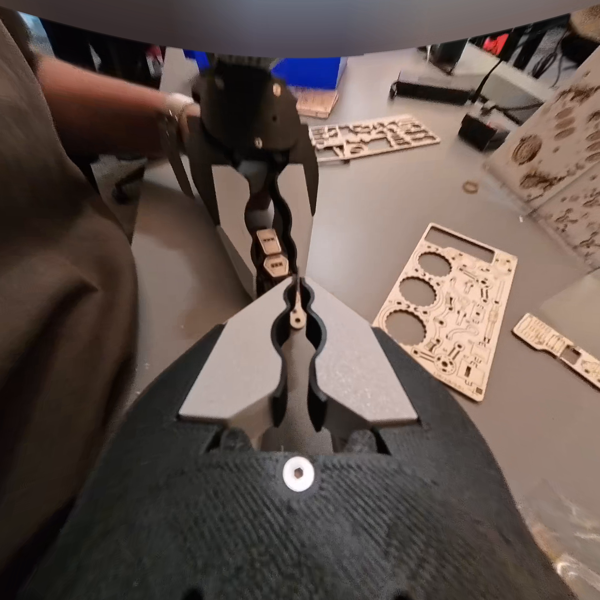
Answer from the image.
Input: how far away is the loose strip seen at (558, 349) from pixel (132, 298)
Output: I'd say 0.347m.
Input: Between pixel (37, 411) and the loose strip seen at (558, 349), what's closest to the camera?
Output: Pixel (37, 411) is nearer the lens.
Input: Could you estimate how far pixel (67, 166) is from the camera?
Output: That's 0.219m.
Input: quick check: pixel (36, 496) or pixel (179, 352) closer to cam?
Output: That would be pixel (36, 496).
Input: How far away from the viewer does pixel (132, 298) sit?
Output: It's roughly 0.209m from the lens.
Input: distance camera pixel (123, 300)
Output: Roughly 0.201m.
